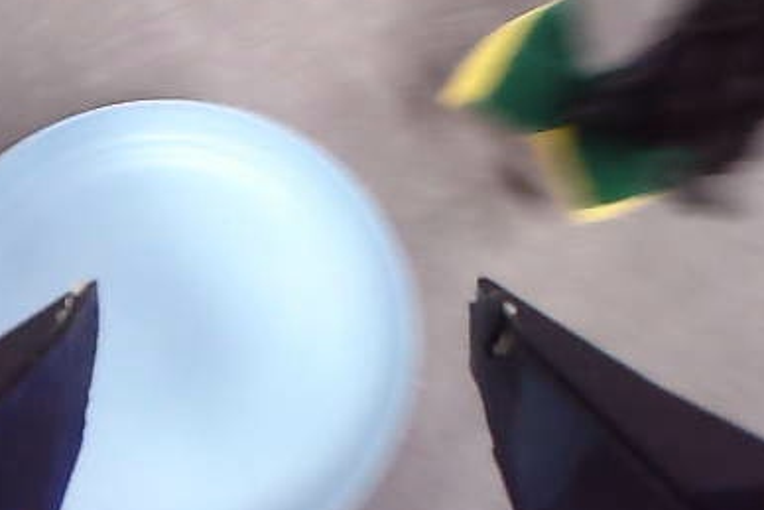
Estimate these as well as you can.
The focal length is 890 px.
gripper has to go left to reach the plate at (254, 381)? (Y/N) Y.
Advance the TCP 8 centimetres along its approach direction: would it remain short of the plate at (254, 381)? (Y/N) Y.
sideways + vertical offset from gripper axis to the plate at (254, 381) 1.3 centimetres to the left; 15.9 centimetres down.
